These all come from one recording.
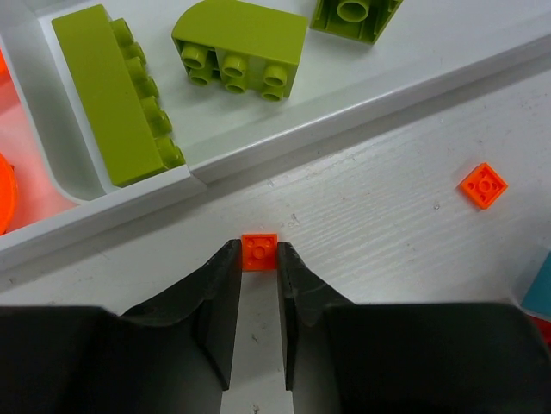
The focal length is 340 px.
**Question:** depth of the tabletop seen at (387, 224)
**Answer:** 15.7 centimetres

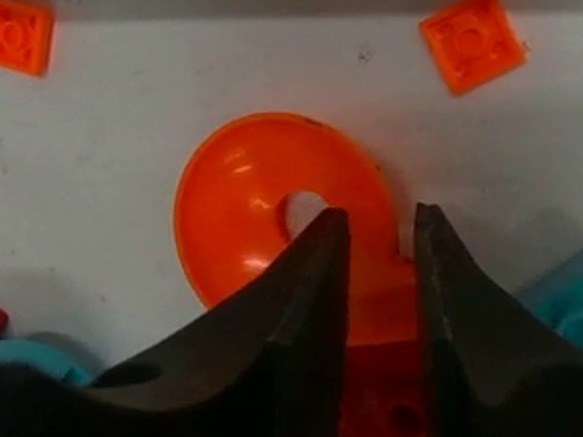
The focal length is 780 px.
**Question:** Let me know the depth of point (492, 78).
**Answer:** 14.7 centimetres

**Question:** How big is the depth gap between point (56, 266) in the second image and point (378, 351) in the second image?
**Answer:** 4.6 centimetres

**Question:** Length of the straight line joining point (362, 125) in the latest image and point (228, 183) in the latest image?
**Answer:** 3.0 centimetres

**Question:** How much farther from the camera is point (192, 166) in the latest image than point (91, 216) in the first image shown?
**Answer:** 5.1 centimetres

